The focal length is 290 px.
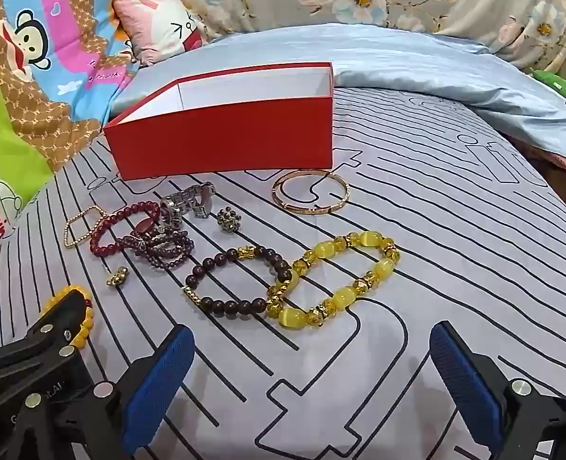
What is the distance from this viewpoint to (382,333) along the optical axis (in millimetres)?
137

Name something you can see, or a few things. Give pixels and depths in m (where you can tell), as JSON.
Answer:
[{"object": "dark bead bracelet", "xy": [238, 283]}, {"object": "gold bangle", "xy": [311, 198]}, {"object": "yellow stone bracelet", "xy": [339, 278]}, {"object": "blue blanket", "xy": [453, 65], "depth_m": 0.548}, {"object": "striped grey sheet", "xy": [453, 259], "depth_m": 0.165}]

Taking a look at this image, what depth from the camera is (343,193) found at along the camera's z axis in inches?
9.00

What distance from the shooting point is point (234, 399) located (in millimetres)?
119

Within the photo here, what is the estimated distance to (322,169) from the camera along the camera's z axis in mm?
257

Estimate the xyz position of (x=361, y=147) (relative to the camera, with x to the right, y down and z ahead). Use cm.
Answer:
(7.7, -8.4, 28.1)

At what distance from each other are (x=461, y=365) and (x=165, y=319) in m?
0.152

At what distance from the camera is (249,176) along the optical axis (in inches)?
10.25

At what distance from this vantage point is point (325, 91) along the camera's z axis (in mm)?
373

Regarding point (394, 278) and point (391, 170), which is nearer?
point (394, 278)

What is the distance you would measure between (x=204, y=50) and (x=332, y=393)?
1.068 meters

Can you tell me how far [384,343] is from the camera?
132 mm

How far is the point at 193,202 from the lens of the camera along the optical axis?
232 mm

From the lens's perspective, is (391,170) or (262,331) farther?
(391,170)

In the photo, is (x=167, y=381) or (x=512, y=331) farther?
(x=512, y=331)

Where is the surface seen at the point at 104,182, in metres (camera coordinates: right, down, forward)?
(-0.215, -0.059, 0.301)

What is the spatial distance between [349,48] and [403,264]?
69.5cm

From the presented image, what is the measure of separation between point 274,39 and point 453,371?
110.4cm
